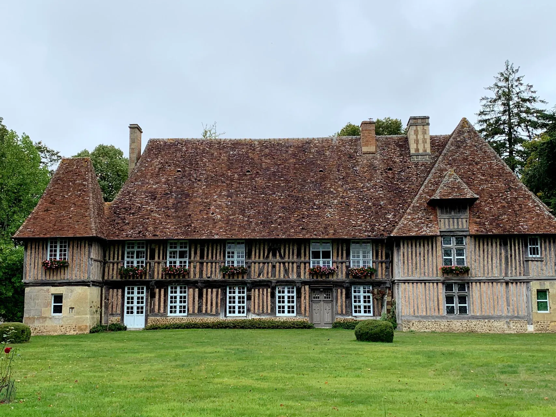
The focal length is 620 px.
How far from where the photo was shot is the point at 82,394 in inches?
445

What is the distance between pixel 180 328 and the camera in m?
29.4

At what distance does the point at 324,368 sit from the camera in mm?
14387

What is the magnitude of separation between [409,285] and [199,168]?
12.7 meters

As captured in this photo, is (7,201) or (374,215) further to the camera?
(7,201)

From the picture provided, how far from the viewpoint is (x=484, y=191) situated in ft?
94.2

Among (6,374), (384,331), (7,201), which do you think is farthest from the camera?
(7,201)

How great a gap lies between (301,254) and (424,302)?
6126 mm

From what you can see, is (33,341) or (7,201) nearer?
(33,341)

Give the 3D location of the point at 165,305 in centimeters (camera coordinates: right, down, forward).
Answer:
(-544, 469, 2998)

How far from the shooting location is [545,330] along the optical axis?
89.0 ft

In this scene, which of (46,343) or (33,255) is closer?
(46,343)

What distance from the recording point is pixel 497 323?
27.3 metres

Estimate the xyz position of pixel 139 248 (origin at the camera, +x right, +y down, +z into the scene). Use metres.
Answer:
(-6.73, 1.95, 30.32)

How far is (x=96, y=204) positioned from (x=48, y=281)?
4226mm

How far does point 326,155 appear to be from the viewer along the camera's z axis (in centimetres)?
3367

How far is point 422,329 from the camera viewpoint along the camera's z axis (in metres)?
27.4

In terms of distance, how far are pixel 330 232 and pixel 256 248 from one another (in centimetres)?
364

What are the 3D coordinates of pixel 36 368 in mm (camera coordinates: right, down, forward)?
(-5870, 3893, 15086)

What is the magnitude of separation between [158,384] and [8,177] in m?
27.8

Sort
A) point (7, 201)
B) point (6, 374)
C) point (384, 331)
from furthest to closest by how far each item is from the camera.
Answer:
point (7, 201)
point (384, 331)
point (6, 374)

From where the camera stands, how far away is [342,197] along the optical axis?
31.3m

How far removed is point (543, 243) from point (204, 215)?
15.7 metres
